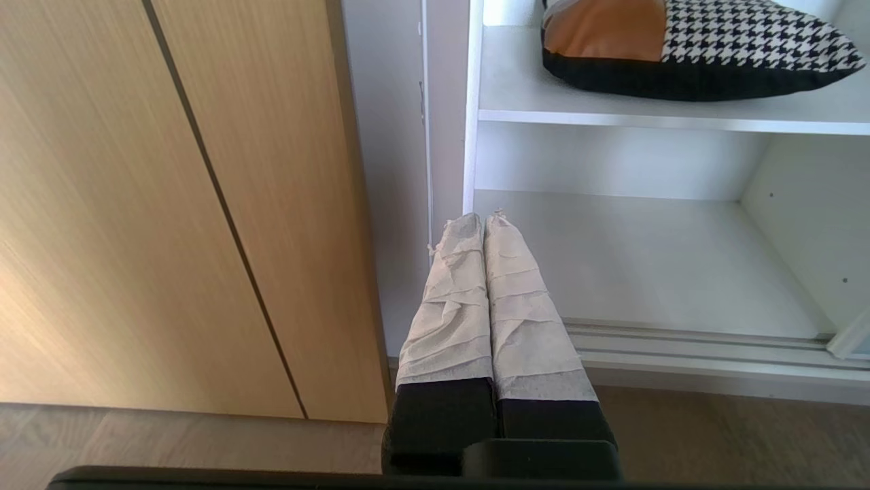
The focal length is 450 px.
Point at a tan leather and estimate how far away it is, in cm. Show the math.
Pixel: (602, 28)
Edge pixels: (545, 30), (665, 30)
Apparent size = 665 - 545 = 120 px
True size ≈ 16.4 cm
Depth = focal length * true size / apparent size = 450 * 16.4 / 120 = 61.5 cm
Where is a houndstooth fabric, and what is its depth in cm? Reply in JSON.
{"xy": [735, 33], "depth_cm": 61.0}
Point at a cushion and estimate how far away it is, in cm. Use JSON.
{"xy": [675, 50], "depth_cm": 61.9}
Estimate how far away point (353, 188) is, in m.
0.448
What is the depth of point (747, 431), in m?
0.806
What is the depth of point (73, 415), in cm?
83.7
